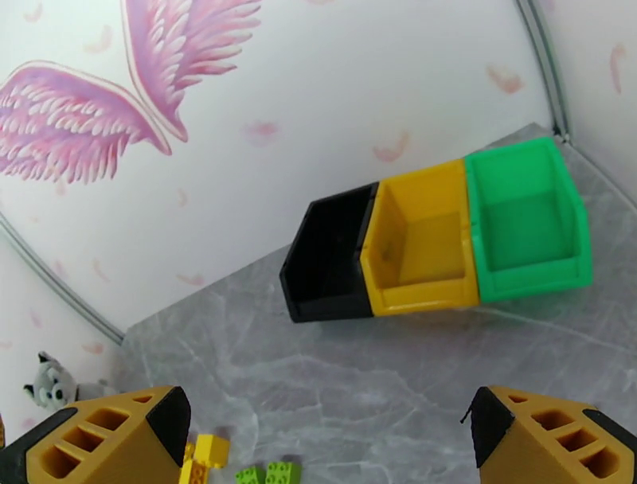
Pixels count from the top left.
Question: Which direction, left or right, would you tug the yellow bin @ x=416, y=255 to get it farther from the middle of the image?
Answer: Right

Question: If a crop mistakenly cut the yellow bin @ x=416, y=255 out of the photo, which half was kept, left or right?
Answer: Left

